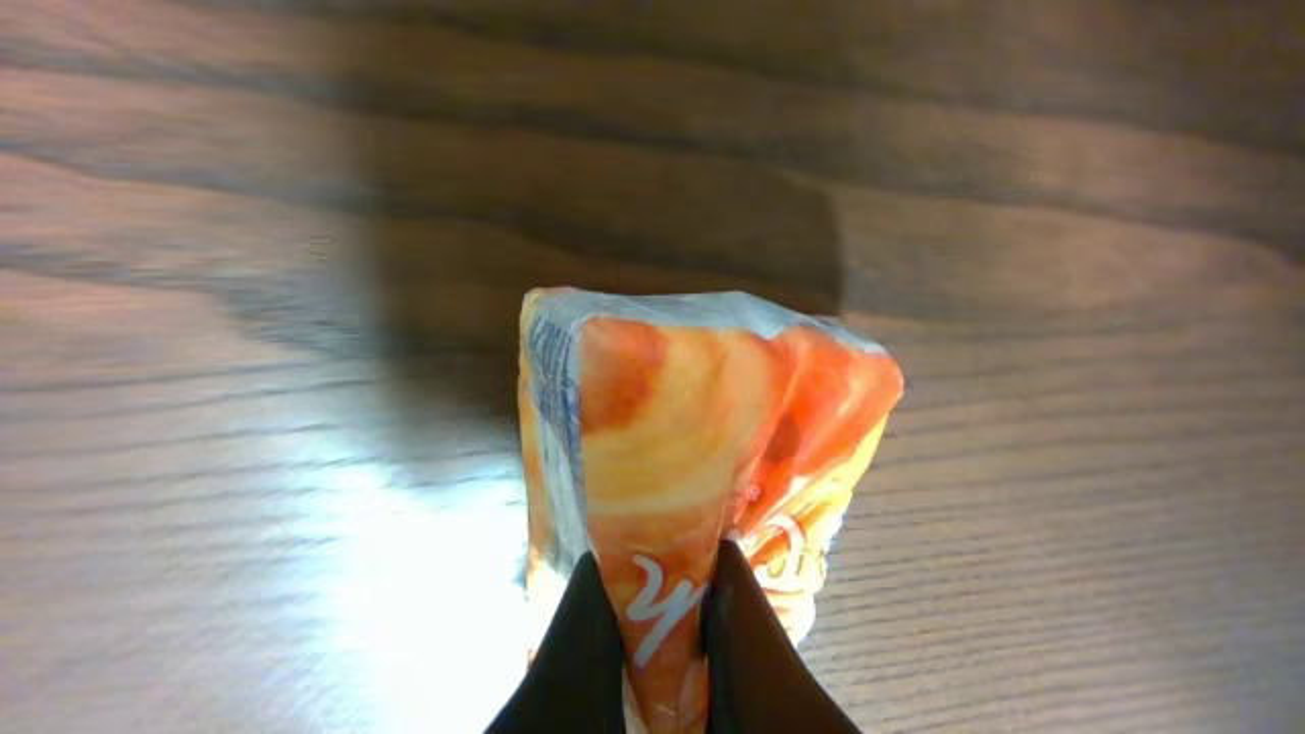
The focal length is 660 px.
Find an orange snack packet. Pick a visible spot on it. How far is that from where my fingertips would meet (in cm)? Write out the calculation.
Where the fingertips would meet: pixel (645, 607), depth ≈ 9.5 cm
Orange snack packet: pixel (708, 400), depth ≈ 8.0 cm
Forward = object depth - fingertip depth = 8.0 - 9.5 = -1.5 cm
Right of the fingertips ≈ 0.8 cm
Down from the fingertips ≈ -3.0 cm
Straight-line distance = √(forward² + right² + down²) = √((-1.5)² + 0.8² + (-3.0)²) = 3.4 cm
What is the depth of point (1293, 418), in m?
0.14
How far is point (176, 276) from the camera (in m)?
0.09
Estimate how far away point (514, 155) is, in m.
0.10
